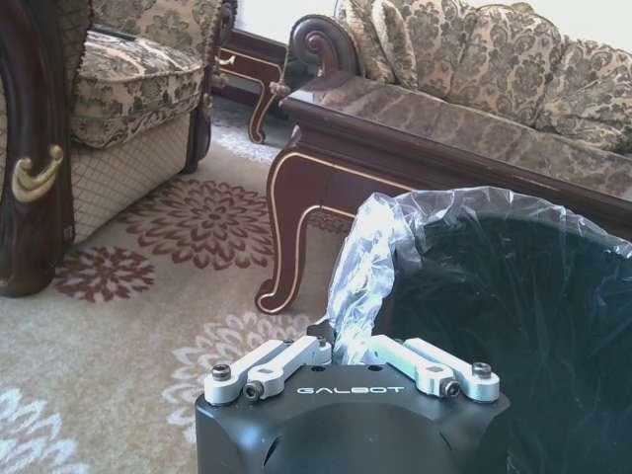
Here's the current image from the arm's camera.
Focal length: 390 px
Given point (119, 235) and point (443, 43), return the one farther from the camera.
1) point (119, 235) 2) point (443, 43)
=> 2
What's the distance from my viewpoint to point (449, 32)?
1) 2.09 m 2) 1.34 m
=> 1
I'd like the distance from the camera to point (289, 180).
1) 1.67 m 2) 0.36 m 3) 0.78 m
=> 3
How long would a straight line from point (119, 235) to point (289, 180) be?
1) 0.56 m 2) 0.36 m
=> 1
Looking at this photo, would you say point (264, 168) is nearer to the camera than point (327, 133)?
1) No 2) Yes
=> 1
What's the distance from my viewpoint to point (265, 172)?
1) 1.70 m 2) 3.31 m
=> 1
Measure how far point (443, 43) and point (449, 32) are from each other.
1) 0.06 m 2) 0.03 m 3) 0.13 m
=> 1
